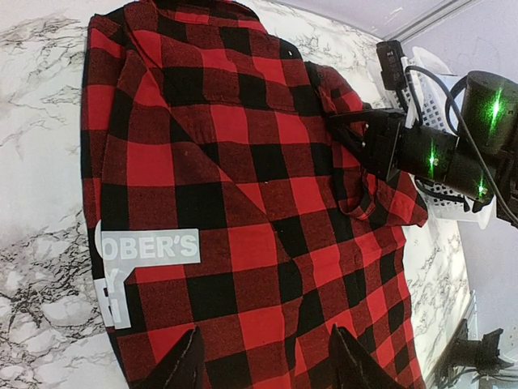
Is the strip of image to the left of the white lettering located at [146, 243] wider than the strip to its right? no
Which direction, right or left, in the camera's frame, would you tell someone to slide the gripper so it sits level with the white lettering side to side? left
